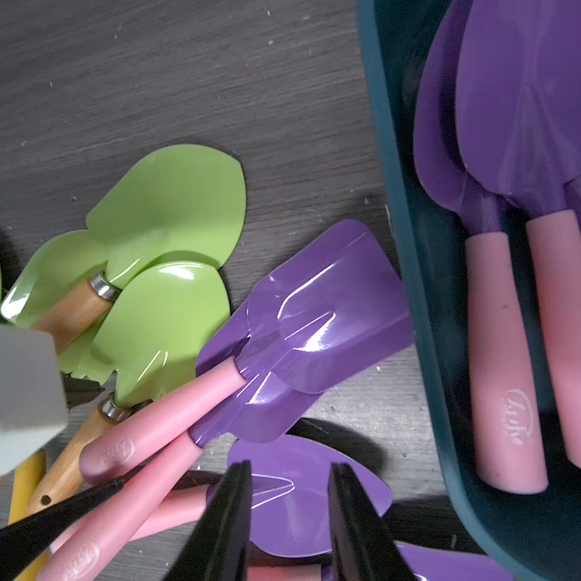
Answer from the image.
Q1. In order to align with the dark teal storage box at (402, 251), should the arm translate left or right?
A1. right

Q2. I need the distance between the fingertips and the purple blade at (301, 518).
A2. 121 mm

Q3. Camera frame question: should the TCP go up or down to point at the dark teal storage box at (402, 251)?
A3. up

Q4. If the end effector travels 24 mm straight along where it's pointed, does it stop short of the dark teal storage box at (402, 251)?
A4. yes

